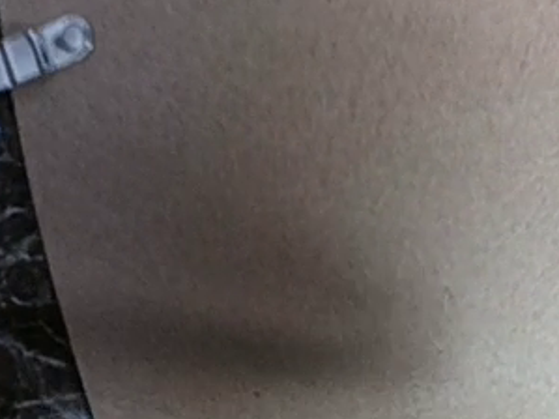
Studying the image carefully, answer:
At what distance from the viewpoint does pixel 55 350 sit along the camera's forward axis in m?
0.12

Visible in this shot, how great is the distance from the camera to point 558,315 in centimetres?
13.4

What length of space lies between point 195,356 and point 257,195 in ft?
0.11

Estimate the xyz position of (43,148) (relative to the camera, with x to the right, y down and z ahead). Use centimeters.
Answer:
(-4.4, -1.1, 11.5)

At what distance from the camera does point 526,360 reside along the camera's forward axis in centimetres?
13.4

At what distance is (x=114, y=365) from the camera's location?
4.82 inches

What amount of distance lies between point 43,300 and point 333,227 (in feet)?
0.19

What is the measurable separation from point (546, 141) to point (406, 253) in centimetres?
3.9

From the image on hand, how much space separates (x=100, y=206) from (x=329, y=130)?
1.81 inches

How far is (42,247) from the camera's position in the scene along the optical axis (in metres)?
0.12

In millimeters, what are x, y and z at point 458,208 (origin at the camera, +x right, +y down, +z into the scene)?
(36, 0, 127)

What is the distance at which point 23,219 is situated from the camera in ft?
0.38

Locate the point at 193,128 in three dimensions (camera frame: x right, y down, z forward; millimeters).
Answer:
(-16, -15, 118)

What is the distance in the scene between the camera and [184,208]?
0.12m

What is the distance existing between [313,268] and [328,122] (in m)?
0.03

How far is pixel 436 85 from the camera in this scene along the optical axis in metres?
0.12

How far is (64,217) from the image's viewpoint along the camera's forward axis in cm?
11.7
